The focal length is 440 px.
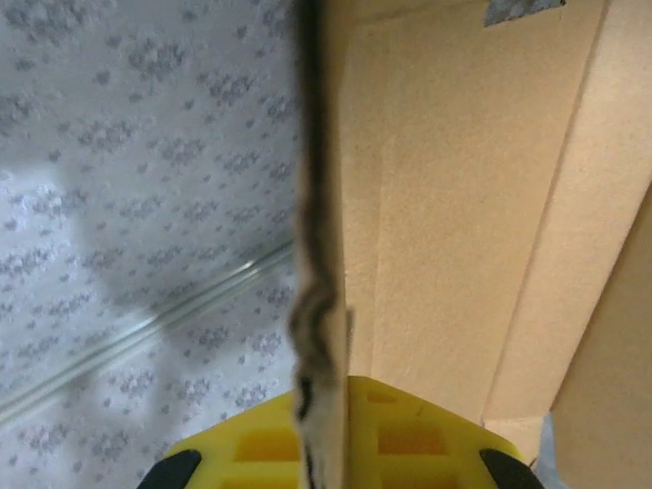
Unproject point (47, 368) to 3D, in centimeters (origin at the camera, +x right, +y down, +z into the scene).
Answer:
(-40.2, 17.9, 63.0)

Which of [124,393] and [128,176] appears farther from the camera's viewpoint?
[124,393]

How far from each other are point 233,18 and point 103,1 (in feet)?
0.363

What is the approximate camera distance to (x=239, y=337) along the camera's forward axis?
0.713 metres

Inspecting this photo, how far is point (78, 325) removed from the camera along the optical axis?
597mm

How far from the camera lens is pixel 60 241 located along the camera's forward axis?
1.529 feet

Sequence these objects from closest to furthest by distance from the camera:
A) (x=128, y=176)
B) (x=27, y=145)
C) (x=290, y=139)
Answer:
(x=27, y=145) → (x=128, y=176) → (x=290, y=139)

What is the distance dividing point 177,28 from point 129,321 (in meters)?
0.463

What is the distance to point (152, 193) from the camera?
0.496m

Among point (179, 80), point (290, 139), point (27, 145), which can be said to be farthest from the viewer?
point (290, 139)

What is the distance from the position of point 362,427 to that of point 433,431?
1.2 centimetres

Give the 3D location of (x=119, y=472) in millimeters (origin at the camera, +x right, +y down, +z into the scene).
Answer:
(-285, 315, 604)

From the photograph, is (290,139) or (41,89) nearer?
(41,89)

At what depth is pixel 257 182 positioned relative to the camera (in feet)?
1.970

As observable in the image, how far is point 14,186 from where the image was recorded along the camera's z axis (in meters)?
0.384

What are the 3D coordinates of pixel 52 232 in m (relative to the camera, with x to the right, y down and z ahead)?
(-0.282, -0.012, 0.449)

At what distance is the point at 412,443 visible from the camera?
0.239 ft

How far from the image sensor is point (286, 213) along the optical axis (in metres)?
0.719

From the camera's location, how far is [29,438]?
616 mm

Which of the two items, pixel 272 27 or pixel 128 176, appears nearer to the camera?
pixel 272 27

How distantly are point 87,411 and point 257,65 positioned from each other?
547 mm

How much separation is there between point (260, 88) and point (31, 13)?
220mm

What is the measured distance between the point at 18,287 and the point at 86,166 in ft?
0.577
